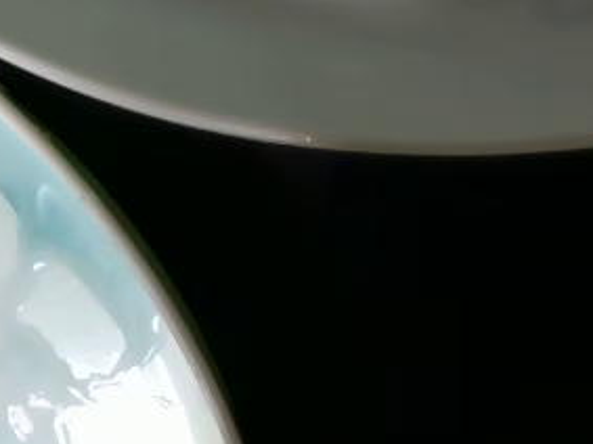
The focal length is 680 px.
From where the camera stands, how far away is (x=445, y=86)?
2.92 inches

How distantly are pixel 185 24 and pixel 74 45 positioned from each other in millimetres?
13

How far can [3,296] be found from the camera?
0.319ft

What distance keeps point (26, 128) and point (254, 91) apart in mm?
34

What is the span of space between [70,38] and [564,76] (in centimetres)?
5.5

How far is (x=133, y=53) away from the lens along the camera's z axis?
7.9 cm

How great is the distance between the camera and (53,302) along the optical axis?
96mm

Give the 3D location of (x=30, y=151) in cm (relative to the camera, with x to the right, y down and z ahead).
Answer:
(-3.6, -0.9, 9.0)

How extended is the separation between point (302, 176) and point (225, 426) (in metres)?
0.04

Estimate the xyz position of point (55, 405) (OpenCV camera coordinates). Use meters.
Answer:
(-0.037, 0.028, 0.098)

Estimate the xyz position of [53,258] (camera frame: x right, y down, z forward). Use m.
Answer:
(-0.035, 0.005, 0.095)

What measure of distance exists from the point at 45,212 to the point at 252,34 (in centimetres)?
3.9

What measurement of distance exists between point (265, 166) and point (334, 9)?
0.02 meters

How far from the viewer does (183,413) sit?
3.68 inches

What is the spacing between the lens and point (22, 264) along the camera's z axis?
9.6 cm

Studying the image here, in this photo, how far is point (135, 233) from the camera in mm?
93

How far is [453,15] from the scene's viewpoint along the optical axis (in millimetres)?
75

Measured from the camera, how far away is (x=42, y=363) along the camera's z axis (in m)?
0.10
